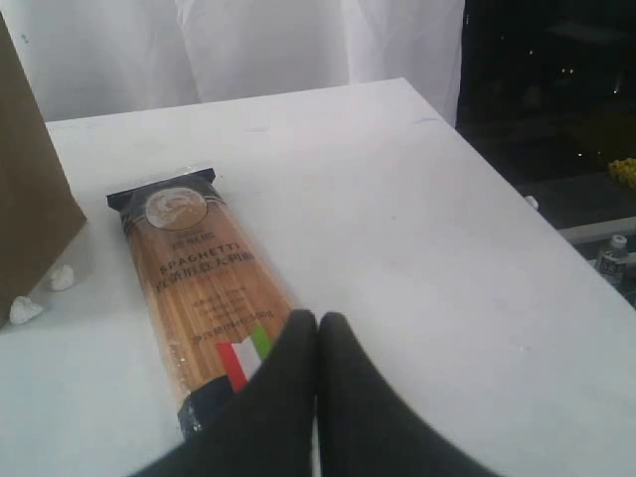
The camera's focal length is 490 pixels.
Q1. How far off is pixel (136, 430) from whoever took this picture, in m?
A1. 0.284

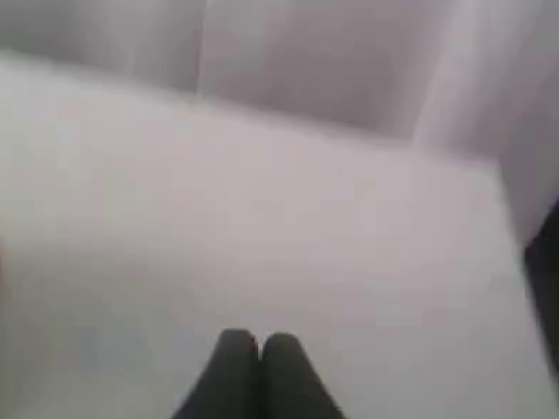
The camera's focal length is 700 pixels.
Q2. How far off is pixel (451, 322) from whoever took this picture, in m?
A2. 0.524

